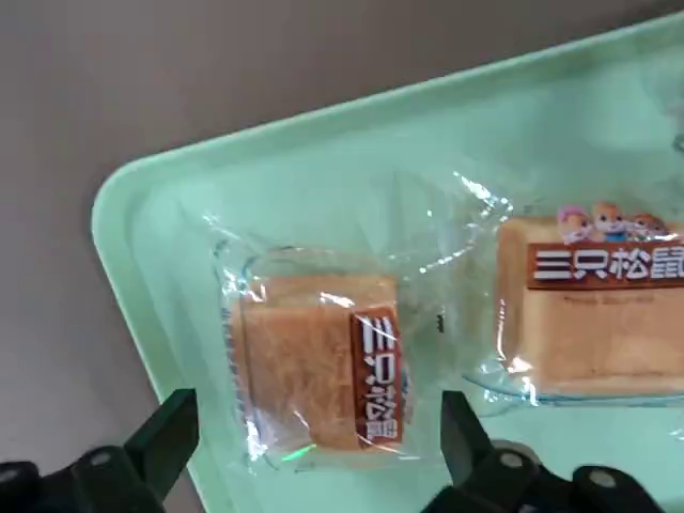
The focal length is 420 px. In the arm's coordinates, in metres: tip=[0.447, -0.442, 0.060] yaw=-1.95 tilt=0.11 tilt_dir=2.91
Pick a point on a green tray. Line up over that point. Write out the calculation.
Green tray: at (559, 109)
Where the gripper would land: (322, 390)
Error right in the picture ~ 0.106 m
Error up in the picture ~ 0.109 m
Picture right, in the arm's axes = (cos(yaw), sin(yaw)) = (cos(-1.95), sin(-1.95)) = (-0.370, -0.929)
Picture up, in the arm's axes = (-sin(yaw), cos(yaw)) = (0.929, -0.370)
Move = error right * picture right + error up * picture up = 0.106 * (-0.370, -0.929) + 0.109 * (0.929, -0.370) = (0.062, -0.139) m
Goal = tip + move = (0.447, -0.442) + (0.062, -0.139) = (0.509, -0.581) m
Distance to move = sqrt(0.062**2 + (-0.139)**2) = 0.152 m
Lined up to begin with (within 0.02 m)? 0.152 >= 0.02, so no
